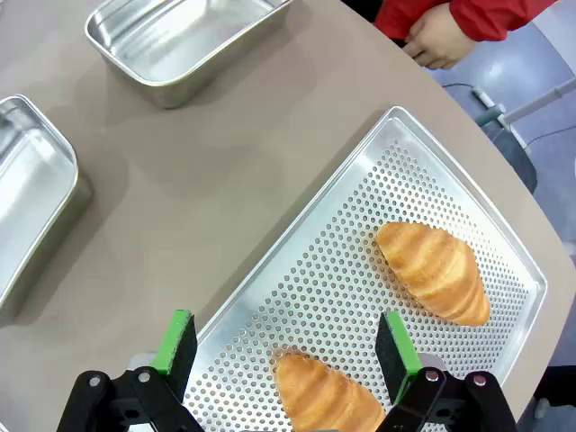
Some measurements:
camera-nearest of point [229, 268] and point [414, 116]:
point [229, 268]
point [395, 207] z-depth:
29.5 cm
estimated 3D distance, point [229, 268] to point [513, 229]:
32.6 cm
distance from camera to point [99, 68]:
25.7 cm
